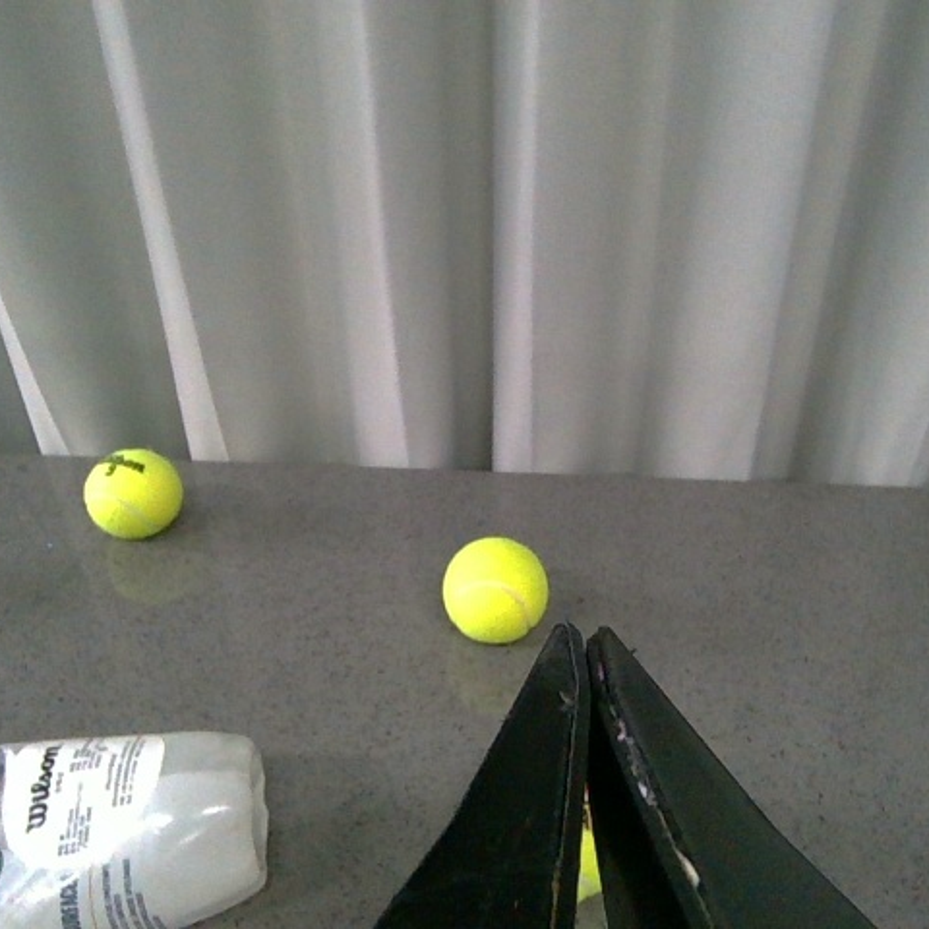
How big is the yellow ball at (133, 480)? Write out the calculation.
Real size ≈ 6.8 cm
Endpoints: (133, 449), (133, 539)
Size in the image = 539 − 449 = 90 px
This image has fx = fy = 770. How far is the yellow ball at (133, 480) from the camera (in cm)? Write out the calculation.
Depth = focal length × real size ÷ size in the image = 770 × 6.8 ÷ 90 = 58.2 cm
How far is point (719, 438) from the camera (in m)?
0.682
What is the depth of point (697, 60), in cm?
53.8
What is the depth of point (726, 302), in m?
0.611
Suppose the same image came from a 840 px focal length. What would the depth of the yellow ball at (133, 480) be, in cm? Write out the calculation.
Depth = focal length × real size ÷ size in the image = 840 × 6.8 ÷ 90 = 63.5 cm
